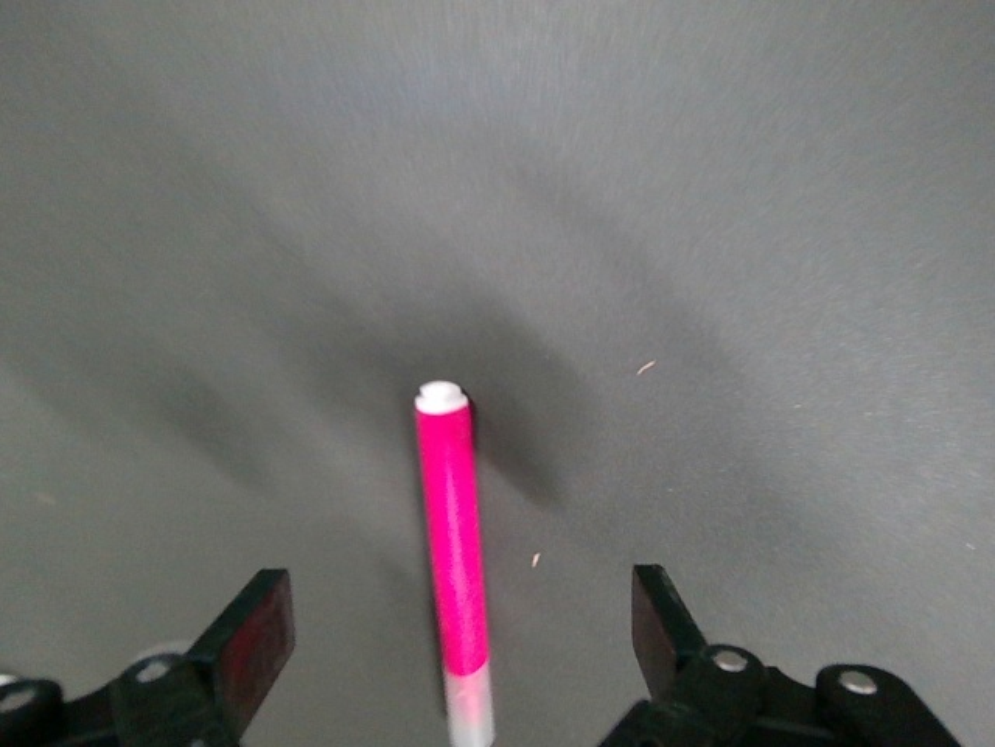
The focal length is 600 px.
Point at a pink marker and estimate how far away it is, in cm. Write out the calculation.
Position in the image: (446, 475)
Endpoints: (431, 566), (481, 562)
Apparent span = sqrt((481 - 431)^2 + (566 - 562)^2) = 50 px
Physical span ≈ 1.5 cm
Distance from the camera = focal length * physical span / apparent span = 600 * 1.5 / 50 = 18.0 cm
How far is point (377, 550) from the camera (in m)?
0.195
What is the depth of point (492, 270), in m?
0.165
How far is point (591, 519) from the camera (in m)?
0.184
